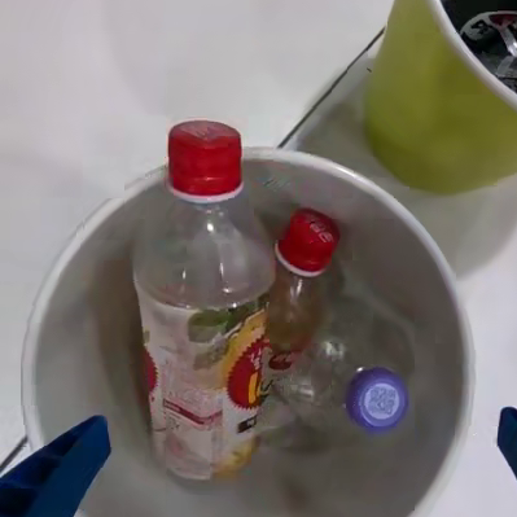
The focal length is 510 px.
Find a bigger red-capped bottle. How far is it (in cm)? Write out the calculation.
Position in the image: (195, 307)
Opposite edges: (139, 301), (267, 301)
Size in pixels = 267 - 139 = 128 px
Physical size ≈ 6.1 cm
Depth = focal length × physical size / size in pixels = 510 × 6.1 / 128 = 24.3 cm
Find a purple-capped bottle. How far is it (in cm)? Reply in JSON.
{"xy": [356, 391], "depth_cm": 25.8}
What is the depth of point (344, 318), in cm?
33.9
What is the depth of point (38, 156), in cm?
44.8
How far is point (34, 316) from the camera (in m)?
0.215
